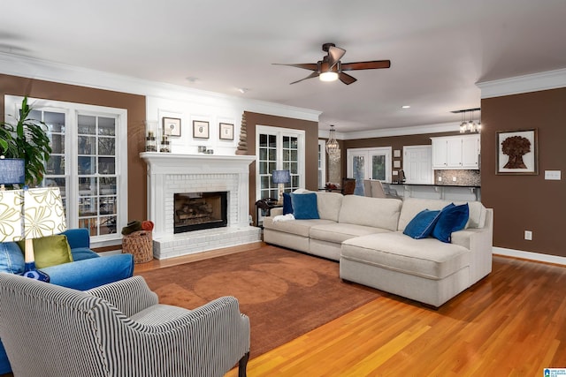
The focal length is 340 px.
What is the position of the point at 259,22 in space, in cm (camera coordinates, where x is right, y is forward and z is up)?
(-22, 311, 154)

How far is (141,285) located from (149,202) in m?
3.39

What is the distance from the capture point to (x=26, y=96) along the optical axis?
3918mm

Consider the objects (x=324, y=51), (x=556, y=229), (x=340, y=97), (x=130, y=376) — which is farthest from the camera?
(x=340, y=97)

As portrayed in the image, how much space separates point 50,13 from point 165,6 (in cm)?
105

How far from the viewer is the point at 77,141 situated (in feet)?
15.2

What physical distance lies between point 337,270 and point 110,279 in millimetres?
2801

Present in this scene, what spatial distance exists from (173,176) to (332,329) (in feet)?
12.2

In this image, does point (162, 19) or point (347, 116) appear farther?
point (347, 116)

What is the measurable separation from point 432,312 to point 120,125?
4.69m

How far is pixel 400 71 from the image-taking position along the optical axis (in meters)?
4.64

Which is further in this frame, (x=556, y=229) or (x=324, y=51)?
(x=556, y=229)

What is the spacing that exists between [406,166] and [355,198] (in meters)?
5.57

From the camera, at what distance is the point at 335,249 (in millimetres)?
4602

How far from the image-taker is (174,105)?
5512 mm

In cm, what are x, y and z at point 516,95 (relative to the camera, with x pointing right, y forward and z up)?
(349, 505, 139)

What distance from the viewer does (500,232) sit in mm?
5250

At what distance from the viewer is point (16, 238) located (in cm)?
180

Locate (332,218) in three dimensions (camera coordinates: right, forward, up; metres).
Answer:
(0.79, 5.45, -0.49)

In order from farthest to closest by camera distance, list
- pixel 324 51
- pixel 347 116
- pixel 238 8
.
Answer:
pixel 347 116 > pixel 324 51 > pixel 238 8

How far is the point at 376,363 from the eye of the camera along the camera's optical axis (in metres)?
2.26

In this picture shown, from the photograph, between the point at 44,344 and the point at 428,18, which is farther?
the point at 428,18

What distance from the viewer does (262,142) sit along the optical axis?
682 cm
